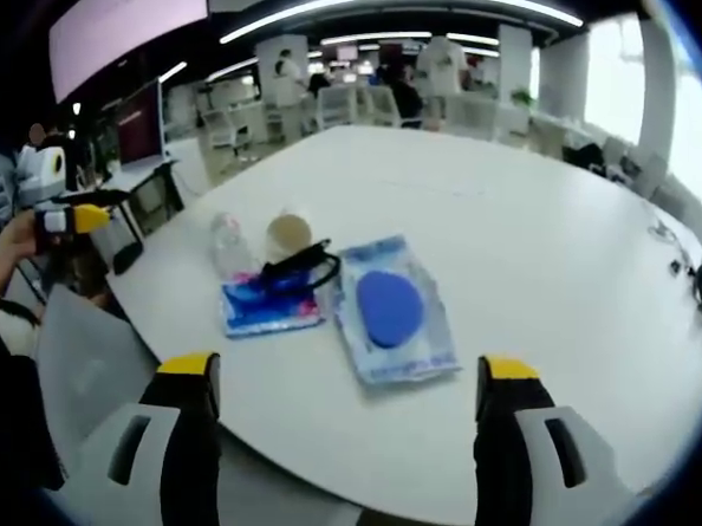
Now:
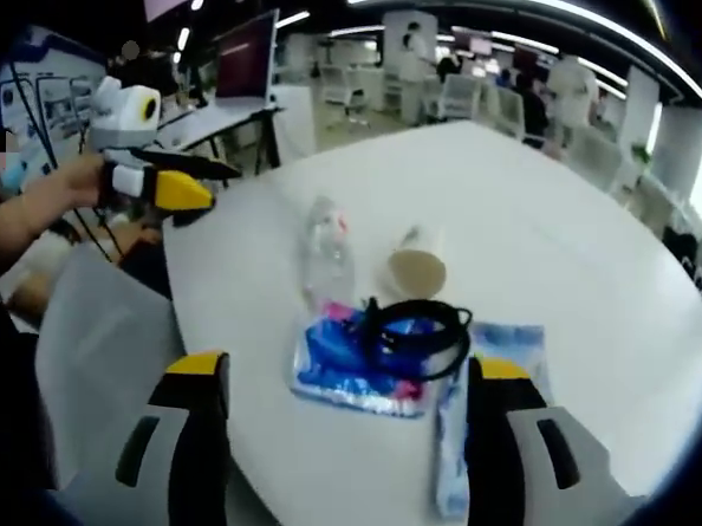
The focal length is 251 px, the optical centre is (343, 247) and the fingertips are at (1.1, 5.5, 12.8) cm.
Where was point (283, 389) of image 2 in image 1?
[221, 338]
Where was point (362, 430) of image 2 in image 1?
[285, 345]
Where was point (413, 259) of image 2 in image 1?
[281, 223]
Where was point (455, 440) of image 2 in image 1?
[355, 328]
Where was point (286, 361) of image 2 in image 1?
[218, 319]
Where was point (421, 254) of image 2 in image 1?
[285, 217]
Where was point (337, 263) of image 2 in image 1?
[233, 244]
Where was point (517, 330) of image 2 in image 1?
[378, 244]
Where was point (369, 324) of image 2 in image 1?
[265, 273]
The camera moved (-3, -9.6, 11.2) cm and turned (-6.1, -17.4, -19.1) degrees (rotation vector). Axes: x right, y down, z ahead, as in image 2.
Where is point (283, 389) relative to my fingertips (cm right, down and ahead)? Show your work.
Same point in image 1: (221, 338)
Lens distortion: too large to triangulate
Estimated depth: about 21.4 cm
Right of the camera: about -5.9 cm
Down from the camera: about 14.0 cm
From the fingertips = (right, down, depth) - fingertips = (-5.9, 14.0, 21.4) - (1.1, 5.5, 12.8) = (-7.0, 8.5, 8.6) cm
If I closed now, would that point be between the fingertips? no
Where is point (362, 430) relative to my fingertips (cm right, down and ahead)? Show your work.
Same point in image 1: (285, 345)
Lens distortion: too large to triangulate
Estimated depth: about 18.3 cm
Right of the camera: about 1.7 cm
Down from the camera: about 16.7 cm
From the fingertips = (right, down, depth) - fingertips = (1.7, 16.7, 18.3) - (1.1, 5.5, 12.8) = (0.6, 11.2, 5.5) cm
If I closed now, would that point be between the fingertips? no
